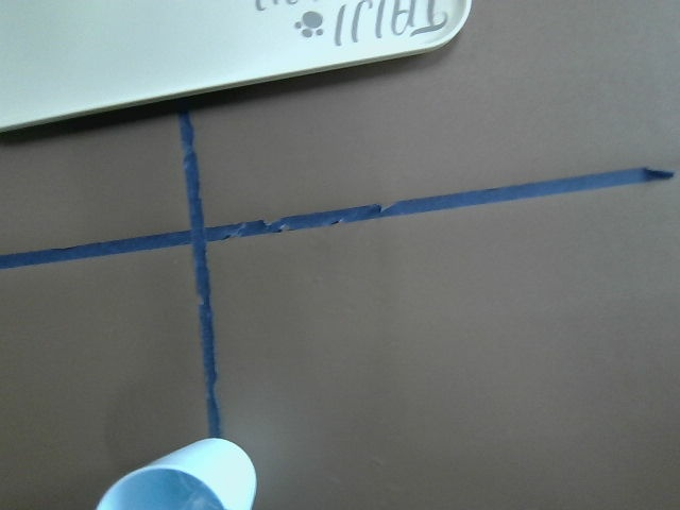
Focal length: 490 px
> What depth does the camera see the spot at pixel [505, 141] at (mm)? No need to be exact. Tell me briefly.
The depth of the spot at pixel [505, 141] is 334 mm.
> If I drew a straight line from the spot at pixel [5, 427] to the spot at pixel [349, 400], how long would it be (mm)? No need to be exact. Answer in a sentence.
From the spot at pixel [5, 427] to the spot at pixel [349, 400] it is 243 mm.
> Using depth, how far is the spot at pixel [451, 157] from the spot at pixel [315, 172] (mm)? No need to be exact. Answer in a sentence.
The real-world distance between the spot at pixel [451, 157] and the spot at pixel [315, 172] is approximately 94 mm.
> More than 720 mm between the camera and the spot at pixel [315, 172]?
nope
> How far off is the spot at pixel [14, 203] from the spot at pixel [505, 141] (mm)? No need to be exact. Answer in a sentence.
From the spot at pixel [505, 141] to the spot at pixel [14, 203] it is 350 mm.
